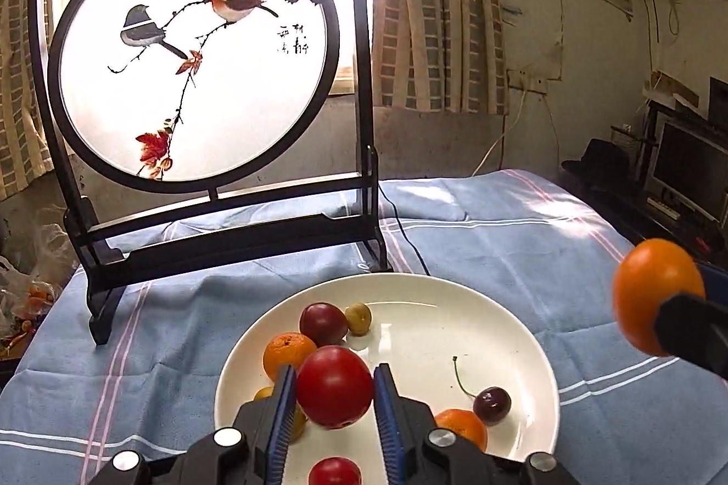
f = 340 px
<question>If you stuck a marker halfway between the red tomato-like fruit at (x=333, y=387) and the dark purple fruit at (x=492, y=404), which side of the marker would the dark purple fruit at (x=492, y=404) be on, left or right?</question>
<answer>right</answer>
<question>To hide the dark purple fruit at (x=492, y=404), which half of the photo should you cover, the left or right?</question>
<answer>right</answer>
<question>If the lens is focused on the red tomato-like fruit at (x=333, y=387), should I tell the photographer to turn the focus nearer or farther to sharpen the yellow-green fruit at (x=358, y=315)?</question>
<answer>farther</answer>
